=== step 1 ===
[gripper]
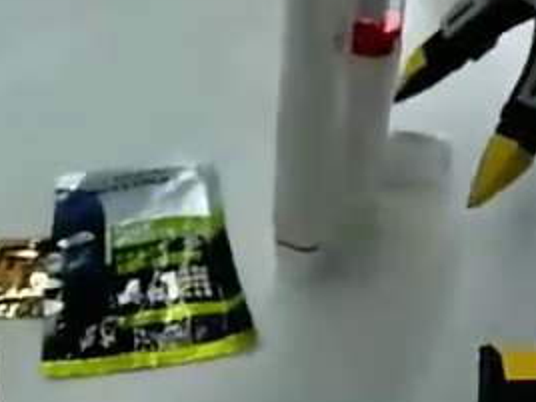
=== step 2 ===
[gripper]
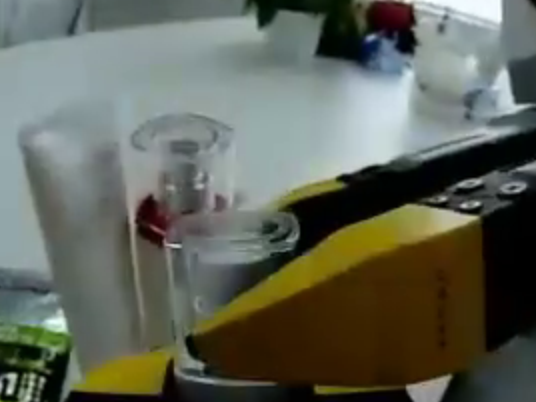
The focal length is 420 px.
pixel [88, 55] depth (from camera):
35.6 in
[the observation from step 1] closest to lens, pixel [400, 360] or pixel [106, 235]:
Pixel [400, 360]
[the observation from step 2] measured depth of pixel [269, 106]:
27.7 in
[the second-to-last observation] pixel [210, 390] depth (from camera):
7.6 in
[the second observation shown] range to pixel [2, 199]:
15.1 in
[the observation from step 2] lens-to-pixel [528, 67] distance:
4.9 in
